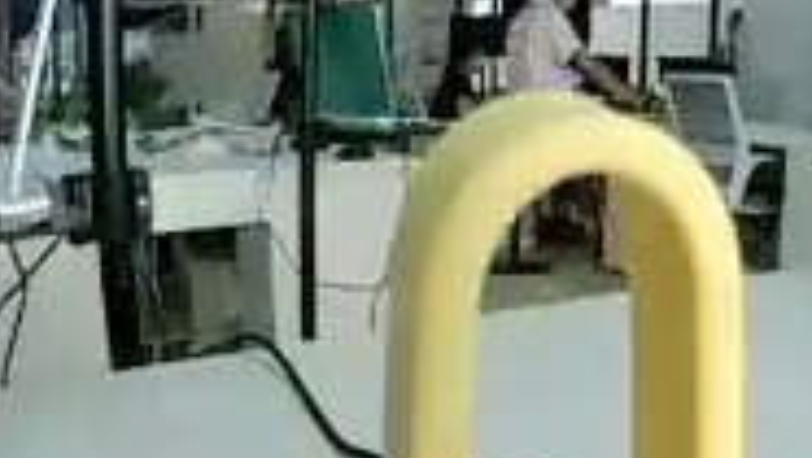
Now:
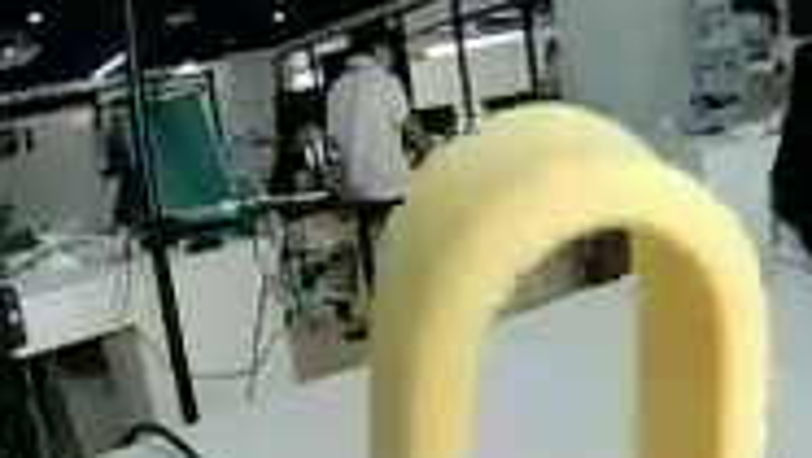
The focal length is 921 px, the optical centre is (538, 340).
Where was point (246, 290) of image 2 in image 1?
[388, 207]
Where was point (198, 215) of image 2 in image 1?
[353, 124]
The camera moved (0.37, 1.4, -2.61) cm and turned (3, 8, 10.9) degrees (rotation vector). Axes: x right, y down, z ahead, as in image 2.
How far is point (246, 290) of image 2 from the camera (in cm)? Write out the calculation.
Same point in image 1: (388, 207)
Lens distortion: too large to triangulate
Depth ≈ 196.5 cm
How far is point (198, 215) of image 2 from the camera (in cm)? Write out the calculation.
Same point in image 1: (353, 124)
Lens distortion: too large to triangulate
Depth ≈ 173.7 cm
